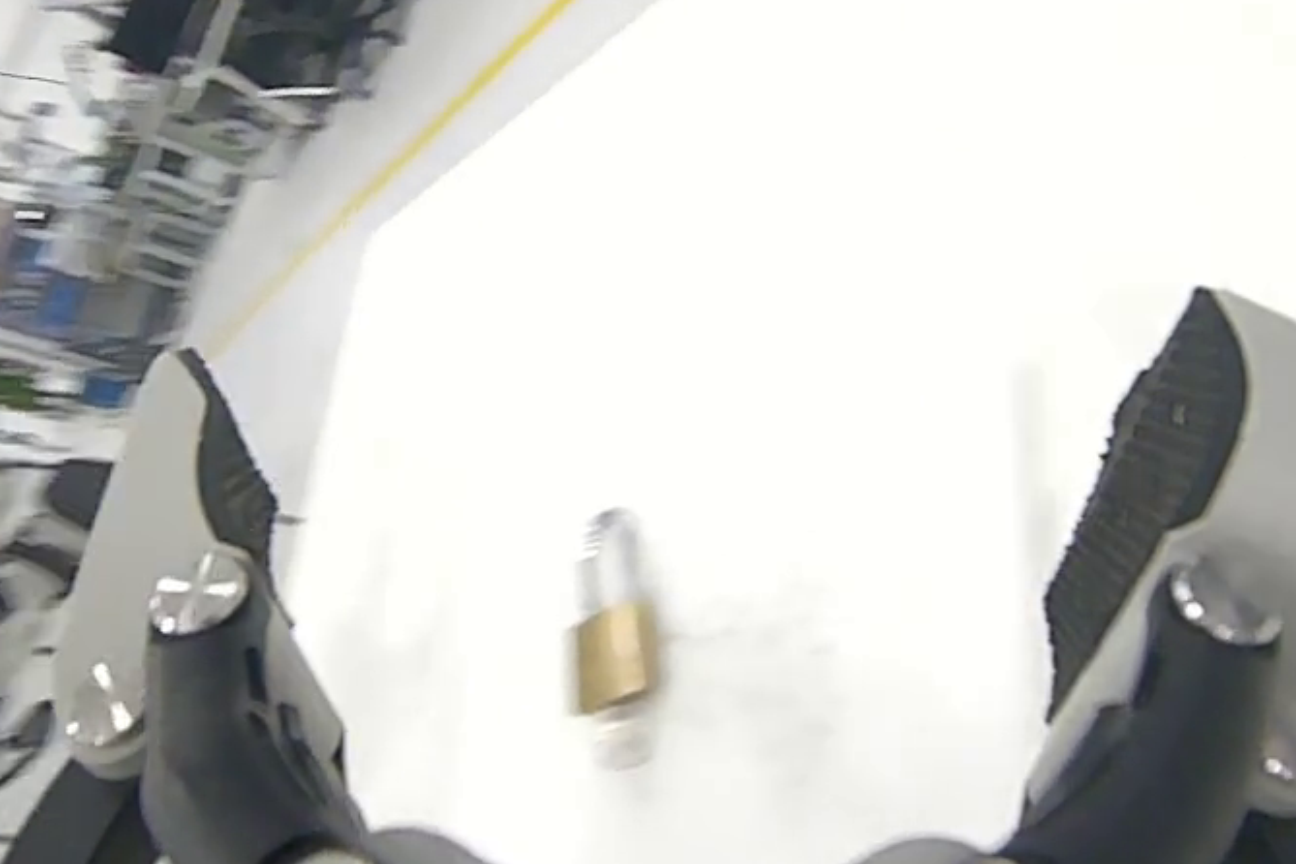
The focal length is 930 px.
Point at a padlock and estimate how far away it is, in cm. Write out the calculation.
Location: (617, 624)
Opposite edges: (616, 510), (616, 760)
Size in pixels = 760 - 510 = 250 px
True size ≈ 9.0 cm
Distance = focal length · true size / size in pixels = 930 · 9.0 / 250 = 33.5 cm
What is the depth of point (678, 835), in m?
0.29
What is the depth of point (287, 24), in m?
4.33
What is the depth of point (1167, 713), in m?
0.06
